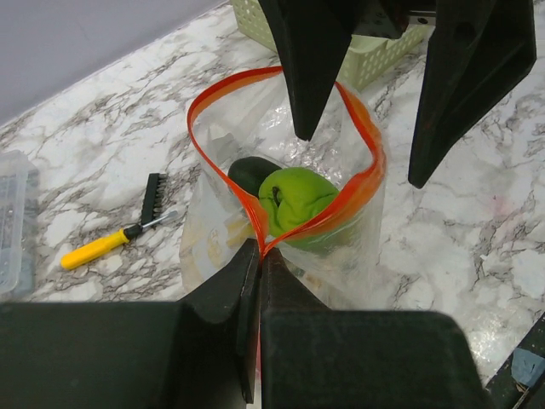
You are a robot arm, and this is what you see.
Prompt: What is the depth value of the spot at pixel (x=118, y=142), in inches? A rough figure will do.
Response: approximately 20 in

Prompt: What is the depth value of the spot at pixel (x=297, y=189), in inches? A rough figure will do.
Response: approximately 10 in

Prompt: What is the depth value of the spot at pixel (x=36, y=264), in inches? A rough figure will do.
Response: approximately 16 in

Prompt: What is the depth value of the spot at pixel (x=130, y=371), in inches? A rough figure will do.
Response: approximately 1 in

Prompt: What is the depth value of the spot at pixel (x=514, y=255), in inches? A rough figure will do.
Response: approximately 14 in

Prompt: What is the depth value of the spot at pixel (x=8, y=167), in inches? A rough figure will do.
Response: approximately 17 in

